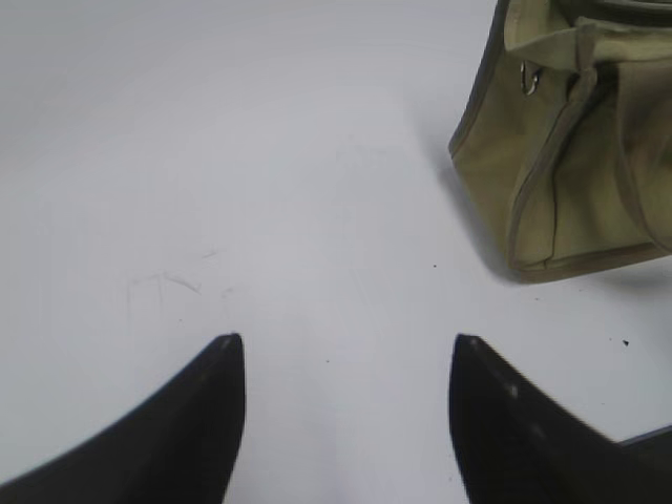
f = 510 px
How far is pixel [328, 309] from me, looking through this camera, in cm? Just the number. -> 41.8
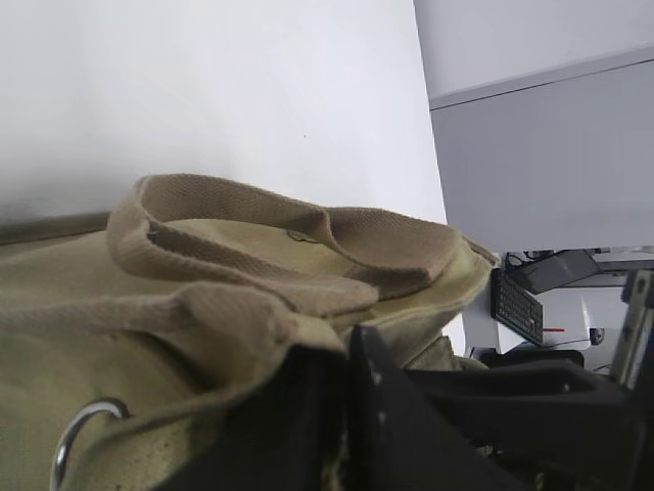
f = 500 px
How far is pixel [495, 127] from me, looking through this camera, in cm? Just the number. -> 106.6
